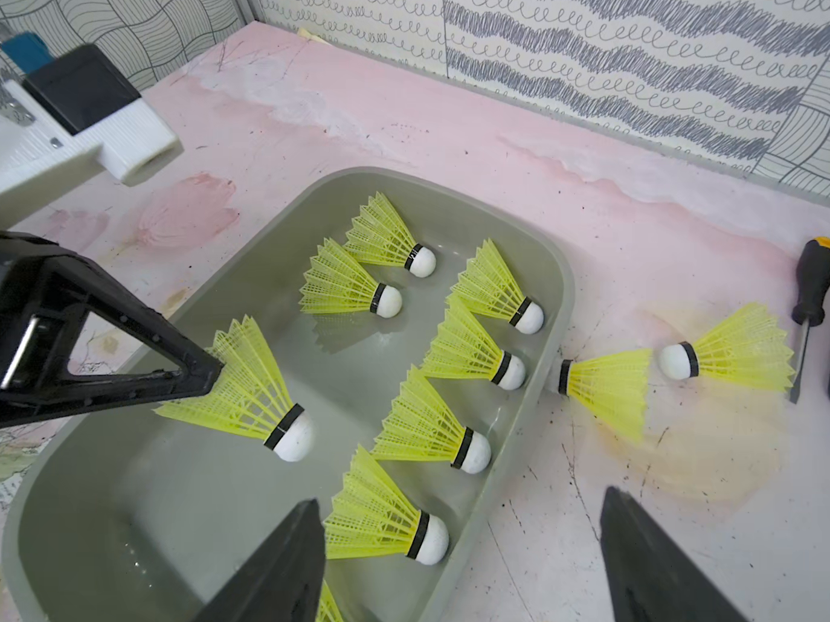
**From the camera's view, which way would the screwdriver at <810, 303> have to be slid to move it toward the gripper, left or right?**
Left

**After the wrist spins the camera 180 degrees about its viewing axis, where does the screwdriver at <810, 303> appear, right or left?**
Left

